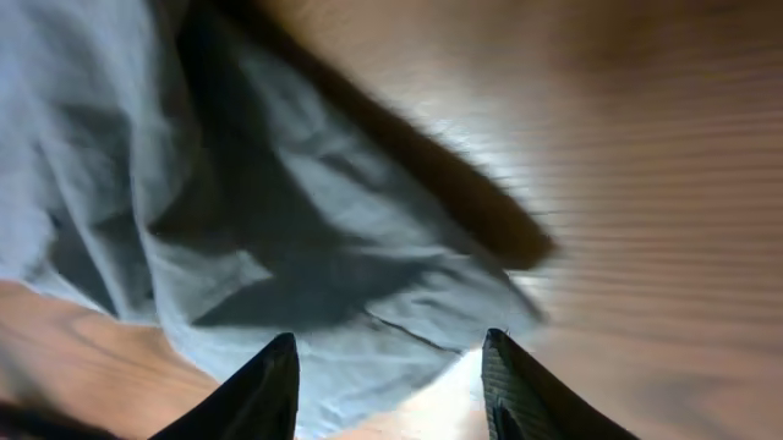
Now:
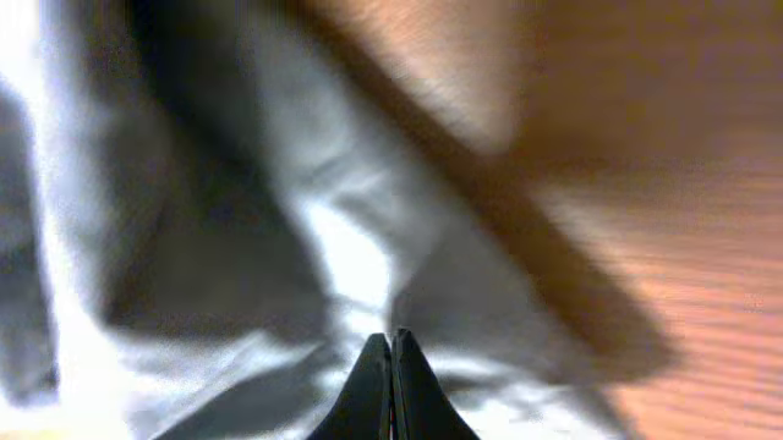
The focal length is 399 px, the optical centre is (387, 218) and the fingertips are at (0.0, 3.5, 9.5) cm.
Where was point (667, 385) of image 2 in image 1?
[551, 270]
